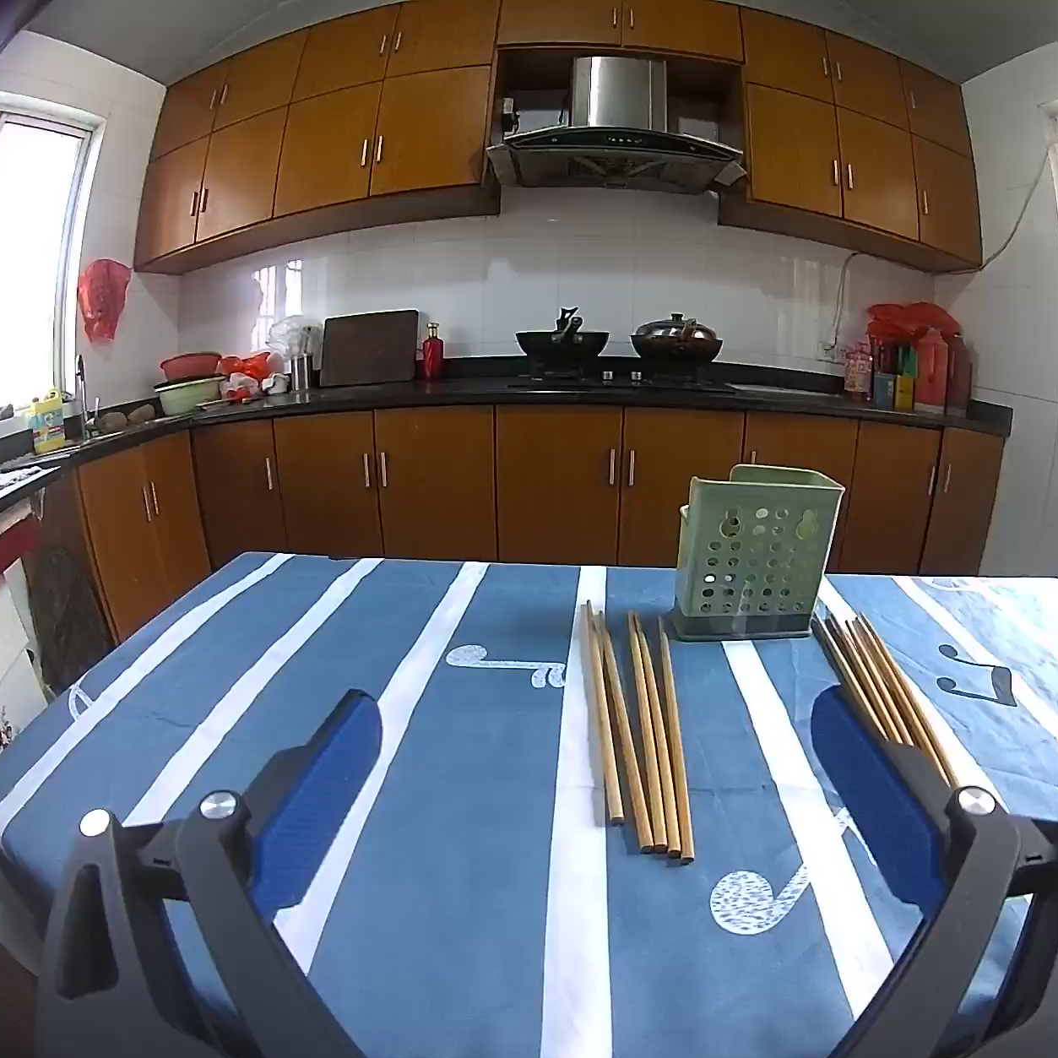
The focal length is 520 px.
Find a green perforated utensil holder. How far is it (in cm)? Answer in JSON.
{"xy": [758, 531], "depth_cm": 40.0}
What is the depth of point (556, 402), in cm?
142.8
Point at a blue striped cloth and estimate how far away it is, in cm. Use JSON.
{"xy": [491, 939], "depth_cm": 17.7}
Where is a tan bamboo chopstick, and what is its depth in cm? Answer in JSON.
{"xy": [599, 619], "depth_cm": 46.3}
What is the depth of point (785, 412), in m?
1.475
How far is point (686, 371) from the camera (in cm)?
166.9
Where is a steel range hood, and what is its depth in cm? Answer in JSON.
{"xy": [617, 143], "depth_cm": 125.8}
